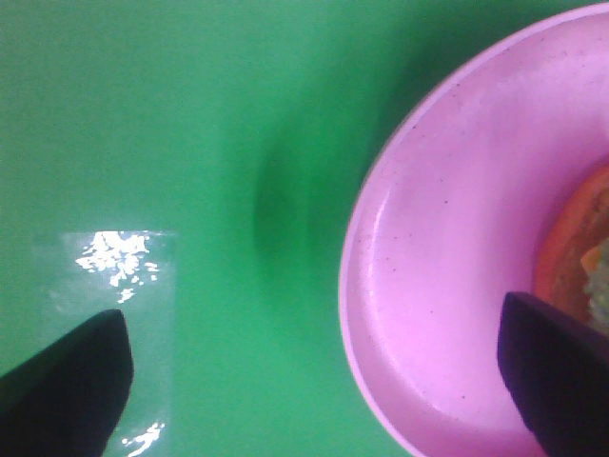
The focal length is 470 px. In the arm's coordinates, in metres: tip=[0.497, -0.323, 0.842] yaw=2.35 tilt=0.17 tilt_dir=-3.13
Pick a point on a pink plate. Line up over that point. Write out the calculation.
Pink plate: at (463, 192)
Where the gripper would land: (278, 241)
Gap right in the image ≈ 0.074 m
Gap up in the image ≈ 0.021 m
Image right, in the arm's axes = (cos(yaw), sin(yaw)) = (cos(2.35), sin(2.35)) = (-0.703, 0.711)
Image up, in the arm's axes = (-sin(yaw), cos(yaw)) = (-0.711, -0.703)
Move = gap right × image right + gap up × image up = 0.074 × (-0.703, 0.711) + 0.021 × (-0.711, -0.703) = (-0.067, 0.038) m
Target = tip + move = (0.497, -0.323) + (-0.067, 0.038) = (0.430, -0.285) m
Length of the move = √((-0.067)² + 0.038²) = 0.077 m
Already lined up (within 0.02 m)? 0.077 ≥ 0.02, so no
